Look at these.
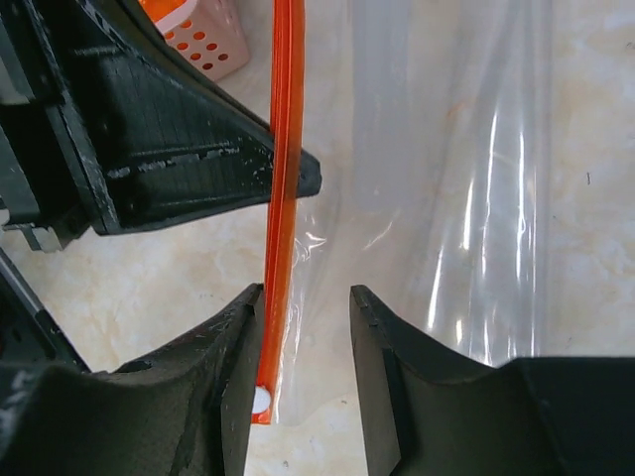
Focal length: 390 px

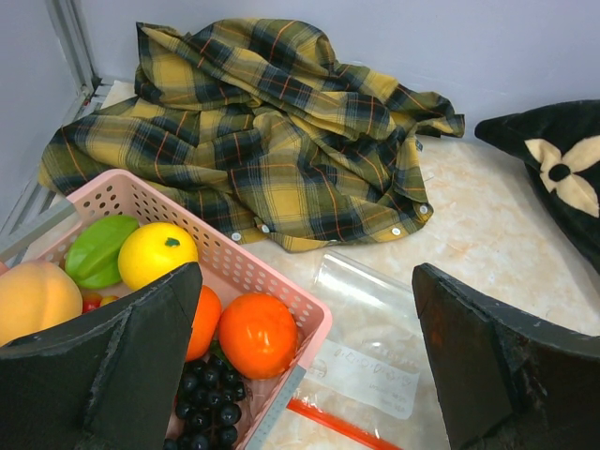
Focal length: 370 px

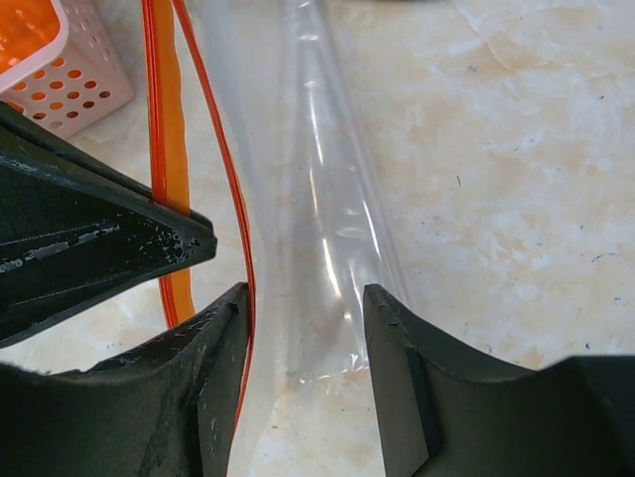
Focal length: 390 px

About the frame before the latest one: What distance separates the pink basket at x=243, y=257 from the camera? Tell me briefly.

Maybe 377mm.

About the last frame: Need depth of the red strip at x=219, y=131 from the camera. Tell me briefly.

It's roughly 295mm from the lens.

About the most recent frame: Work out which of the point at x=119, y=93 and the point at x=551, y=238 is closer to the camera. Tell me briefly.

I'd say the point at x=551, y=238.

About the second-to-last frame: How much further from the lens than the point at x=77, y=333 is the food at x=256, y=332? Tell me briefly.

265mm farther.

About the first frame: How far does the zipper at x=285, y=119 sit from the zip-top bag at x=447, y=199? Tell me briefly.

Around 147mm.

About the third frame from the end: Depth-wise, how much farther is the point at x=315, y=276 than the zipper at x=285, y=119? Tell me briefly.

The point at x=315, y=276 sits 135mm further back.

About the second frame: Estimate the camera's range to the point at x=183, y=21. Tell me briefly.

Around 563mm.

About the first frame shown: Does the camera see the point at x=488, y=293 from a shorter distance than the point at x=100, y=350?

yes

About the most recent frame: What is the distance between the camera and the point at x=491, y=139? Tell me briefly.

Maybe 266mm.

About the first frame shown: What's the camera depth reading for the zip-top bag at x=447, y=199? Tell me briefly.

It's about 255mm away.

